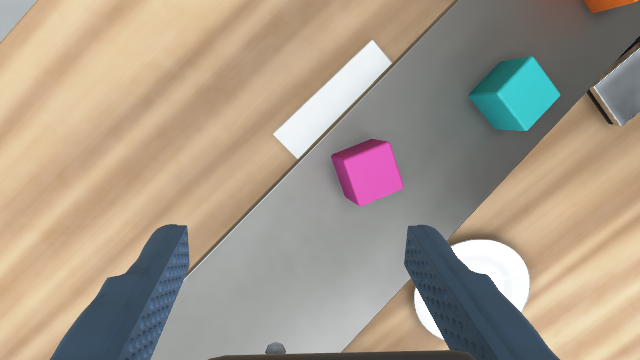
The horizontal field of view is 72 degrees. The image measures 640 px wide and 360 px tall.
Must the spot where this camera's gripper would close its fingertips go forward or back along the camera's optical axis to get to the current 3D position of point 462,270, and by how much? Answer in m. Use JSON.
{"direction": "back", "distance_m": 0.034}

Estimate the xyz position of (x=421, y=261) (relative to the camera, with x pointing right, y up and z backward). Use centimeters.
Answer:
(3.4, -2.7, -14.9)

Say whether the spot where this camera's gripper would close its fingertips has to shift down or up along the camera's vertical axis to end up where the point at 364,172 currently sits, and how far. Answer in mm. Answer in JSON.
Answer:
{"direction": "up", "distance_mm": 29}

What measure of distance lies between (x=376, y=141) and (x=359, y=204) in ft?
0.150

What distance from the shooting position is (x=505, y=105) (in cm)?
30.3

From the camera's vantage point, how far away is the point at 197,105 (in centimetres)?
42.3

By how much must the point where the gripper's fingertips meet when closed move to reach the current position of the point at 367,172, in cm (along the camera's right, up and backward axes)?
(3.9, 2.9, -12.2)

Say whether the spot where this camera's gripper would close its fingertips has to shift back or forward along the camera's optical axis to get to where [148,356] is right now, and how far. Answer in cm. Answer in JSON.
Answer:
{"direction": "back", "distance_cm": 5.2}

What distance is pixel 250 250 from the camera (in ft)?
1.026

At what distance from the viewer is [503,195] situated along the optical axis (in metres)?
0.473

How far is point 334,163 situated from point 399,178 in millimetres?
47

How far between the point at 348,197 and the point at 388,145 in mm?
48

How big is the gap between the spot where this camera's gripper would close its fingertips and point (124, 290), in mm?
67

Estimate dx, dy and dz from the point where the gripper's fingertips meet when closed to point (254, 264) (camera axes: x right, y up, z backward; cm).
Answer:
(-3.9, -3.5, -14.8)

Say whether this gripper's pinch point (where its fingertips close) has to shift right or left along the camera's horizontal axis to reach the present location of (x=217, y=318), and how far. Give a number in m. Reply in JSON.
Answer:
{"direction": "left", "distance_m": 0.065}

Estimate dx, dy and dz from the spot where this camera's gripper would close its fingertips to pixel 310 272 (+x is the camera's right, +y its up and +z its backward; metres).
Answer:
(0.001, -0.043, -0.159)

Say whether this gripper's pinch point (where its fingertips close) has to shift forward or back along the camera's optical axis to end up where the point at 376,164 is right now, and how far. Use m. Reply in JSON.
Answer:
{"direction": "forward", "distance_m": 0.122}

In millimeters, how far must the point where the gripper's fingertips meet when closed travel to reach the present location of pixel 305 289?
169

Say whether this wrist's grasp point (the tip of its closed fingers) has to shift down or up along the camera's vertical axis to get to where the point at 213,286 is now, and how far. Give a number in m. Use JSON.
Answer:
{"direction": "down", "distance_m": 0.050}

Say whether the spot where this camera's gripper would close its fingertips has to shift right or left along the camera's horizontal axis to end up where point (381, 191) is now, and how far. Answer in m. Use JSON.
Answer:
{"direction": "right", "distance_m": 0.048}
